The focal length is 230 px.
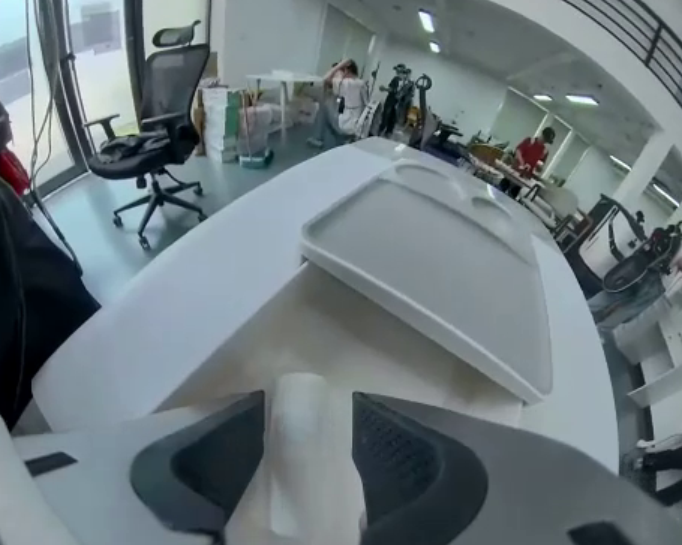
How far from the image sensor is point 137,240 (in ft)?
3.625

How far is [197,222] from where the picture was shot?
130.8cm

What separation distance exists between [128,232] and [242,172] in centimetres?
110.9

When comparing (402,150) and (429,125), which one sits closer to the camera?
(402,150)

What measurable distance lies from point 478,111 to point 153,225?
8181 mm

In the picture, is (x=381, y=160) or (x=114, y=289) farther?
(x=114, y=289)

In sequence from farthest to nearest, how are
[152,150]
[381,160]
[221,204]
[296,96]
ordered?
[296,96]
[221,204]
[152,150]
[381,160]

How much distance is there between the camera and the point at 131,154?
2.727 feet

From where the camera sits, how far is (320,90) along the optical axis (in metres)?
2.899

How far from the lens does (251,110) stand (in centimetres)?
178.8

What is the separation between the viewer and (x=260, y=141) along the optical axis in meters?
2.067

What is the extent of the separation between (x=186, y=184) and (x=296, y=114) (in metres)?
2.522

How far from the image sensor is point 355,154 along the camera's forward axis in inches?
21.29

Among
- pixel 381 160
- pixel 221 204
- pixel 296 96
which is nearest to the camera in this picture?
pixel 381 160

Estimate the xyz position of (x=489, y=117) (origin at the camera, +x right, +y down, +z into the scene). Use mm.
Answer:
(4475, -4549, 5516)

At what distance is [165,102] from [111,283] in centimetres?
113.6

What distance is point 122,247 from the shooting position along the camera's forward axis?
1041mm

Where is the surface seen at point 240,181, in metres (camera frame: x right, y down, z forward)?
(-0.840, -0.793, 1.756)

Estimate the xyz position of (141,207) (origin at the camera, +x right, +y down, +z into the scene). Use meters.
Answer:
(-1.466, -0.519, 1.282)

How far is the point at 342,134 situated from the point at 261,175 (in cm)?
106.7

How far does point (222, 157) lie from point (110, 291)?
160.5 centimetres

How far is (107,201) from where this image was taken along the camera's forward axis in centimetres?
125.6

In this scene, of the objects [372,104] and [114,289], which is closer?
[114,289]
